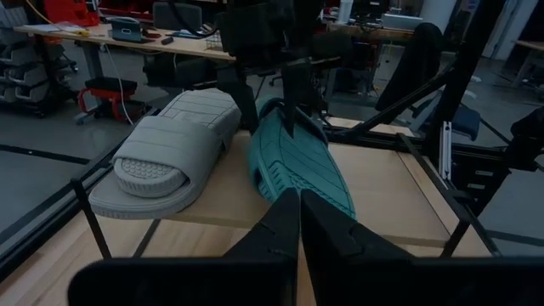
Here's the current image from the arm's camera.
the light grey slipper at pixel x=166, y=148 sideways distance from gripper = left by 0.134 metres
